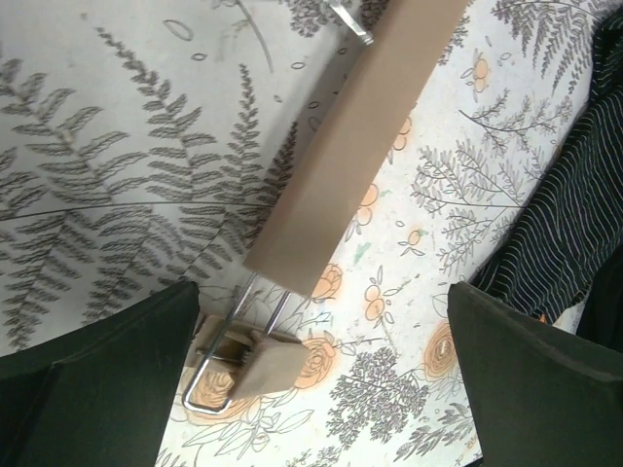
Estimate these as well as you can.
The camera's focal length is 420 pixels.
[request] Hey, is the hand aimed at the metal clip at [368, 38] to within about 0.04 m? Answer yes or no.
[reply] no
[request] How far apart are the jaw tips and the cloth at [609, 174]?
[reply] 0.272 m
[request] Tell me the along-axis distance from the gripper's tips to the metal clip at [368, 38].
[reply] 0.075 m
